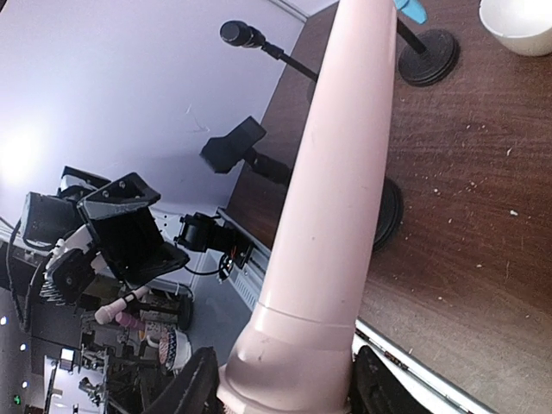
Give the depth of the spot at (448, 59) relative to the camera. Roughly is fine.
33cm

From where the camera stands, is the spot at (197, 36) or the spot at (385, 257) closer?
the spot at (385, 257)

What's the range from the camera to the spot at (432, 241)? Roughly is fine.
30cm

